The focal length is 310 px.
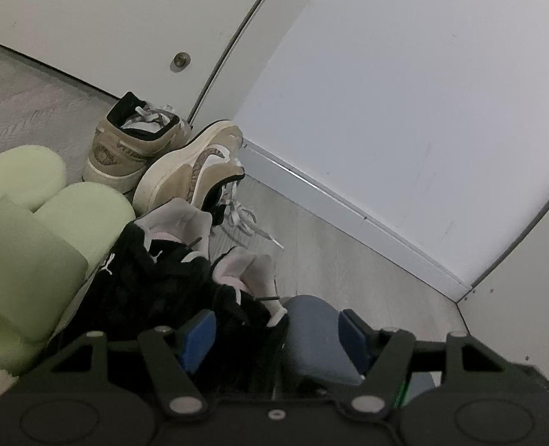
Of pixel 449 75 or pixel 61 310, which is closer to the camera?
pixel 61 310

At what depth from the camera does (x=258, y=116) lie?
53.8 cm

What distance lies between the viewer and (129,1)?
1.366 feet

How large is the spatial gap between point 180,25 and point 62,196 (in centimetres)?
37.4

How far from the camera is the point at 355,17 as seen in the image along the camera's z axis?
0.431m

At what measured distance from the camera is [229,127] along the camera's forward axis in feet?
1.499

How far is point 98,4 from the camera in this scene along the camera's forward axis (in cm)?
41.4

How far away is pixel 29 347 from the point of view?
14.8 cm

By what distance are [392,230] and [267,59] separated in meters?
0.429

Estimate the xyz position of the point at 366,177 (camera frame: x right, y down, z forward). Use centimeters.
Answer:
(18.0, -9.0, 58.2)

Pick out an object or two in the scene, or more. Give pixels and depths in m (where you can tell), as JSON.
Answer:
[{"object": "white door", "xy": [77, 16], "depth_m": 0.423}, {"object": "blue-grey slide", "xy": [314, 325]}]

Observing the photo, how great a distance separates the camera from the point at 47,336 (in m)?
0.161

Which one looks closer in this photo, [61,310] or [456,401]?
[456,401]

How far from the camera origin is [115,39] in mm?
456

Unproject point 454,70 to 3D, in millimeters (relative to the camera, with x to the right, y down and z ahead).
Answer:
(331, -288, 453)

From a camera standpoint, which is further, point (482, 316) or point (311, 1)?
point (482, 316)

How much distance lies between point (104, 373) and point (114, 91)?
603 mm

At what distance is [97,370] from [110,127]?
0.321m
